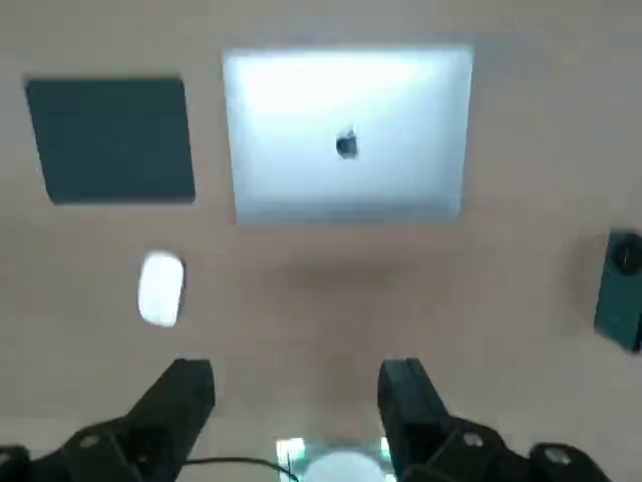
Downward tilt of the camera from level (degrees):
73
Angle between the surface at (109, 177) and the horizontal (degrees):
0
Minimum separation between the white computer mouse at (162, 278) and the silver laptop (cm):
10.5
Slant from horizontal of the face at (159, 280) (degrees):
5
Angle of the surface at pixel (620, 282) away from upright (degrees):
12
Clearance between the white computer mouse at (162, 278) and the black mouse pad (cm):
7.3
